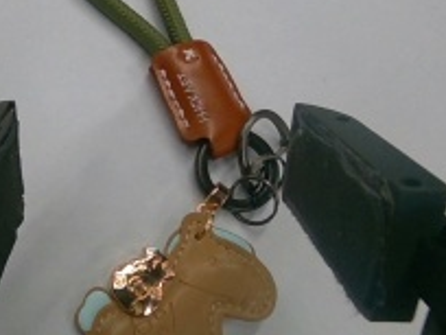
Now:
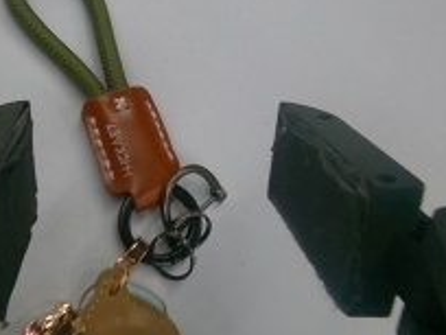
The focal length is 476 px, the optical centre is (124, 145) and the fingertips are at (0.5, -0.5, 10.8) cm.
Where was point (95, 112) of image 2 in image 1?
[165, 64]
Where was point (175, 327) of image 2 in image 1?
[267, 269]
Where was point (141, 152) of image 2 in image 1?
[212, 100]
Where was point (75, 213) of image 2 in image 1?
[151, 164]
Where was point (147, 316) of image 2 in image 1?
[236, 259]
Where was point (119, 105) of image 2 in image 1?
[188, 57]
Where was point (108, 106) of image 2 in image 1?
[177, 57]
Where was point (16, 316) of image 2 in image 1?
[100, 266]
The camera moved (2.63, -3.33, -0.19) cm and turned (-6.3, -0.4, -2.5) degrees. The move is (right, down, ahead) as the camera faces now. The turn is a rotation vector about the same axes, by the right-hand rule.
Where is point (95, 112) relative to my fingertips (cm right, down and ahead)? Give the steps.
Same point in image 1: (165, 64)
Lens distortion: small
Without the rotation = (165, 64) rotated by (6.3, 0.4, 2.5) degrees = (174, 11)
Parallax in y = 11 - 112 = -101 px
Pixels from centre = 11 - 145 = -134 px
Depth = (focal length × move down - pixels from centre × move ahead) / parallax = (476 × (-3.33) - (-134) × (-0.19)) / (-101) = (-1585.08 - 25.46) / (-101) = -1610.54 / (-101) = 15.9 cm
Right of the camera = (x - centre x) × depth / focal length = (95 - 124) × 15.9 / 476 = -1.0 cm
Down from the camera = (y - centre y) × depth / focal length = (112 - 145) × 15.9 / 476 = -1.1 cm
Offset = (right, down, depth) - fingertips = (-1.0, -1.1, 15.9) - (0.5, -0.5, 10.8) = (-1.5, -0.6, 5.1) cm
Between the fingers? no
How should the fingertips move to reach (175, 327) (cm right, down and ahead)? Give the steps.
Same point in image 1: (267, 269)
Lens distortion: small
Without the rotation = (267, 269) rotated by (6.3, 0.4, 2.5) degrees = (263, 221)
Parallax in y = 221 - 327 = -106 px
Pixels from centre = 221 - 145 = 76 px
Depth = (focal length × move down - pixels from centre × move ahead) / parallax = (476 × (-3.33) - 76 × (-0.19)) / (-106) = (-1585.08 - (-14.44)) / (-106) = -1570.64 / (-106) = 14.8 cm
Right of the camera = (x - centre x) × depth / focal length = (175 - 124) × 14.8 / 476 = 1.6 cm
Down from the camera = (y - centre y) × depth / focal length = (327 - 145) × 14.8 / 476 = 5.7 cm
Offset = (right, down, depth) - fingertips = (1.6, 5.7, 14.8) - (0.5, -0.5, 10.8) = (1.1, 6.2, 4.0) cm
Between the fingers? no
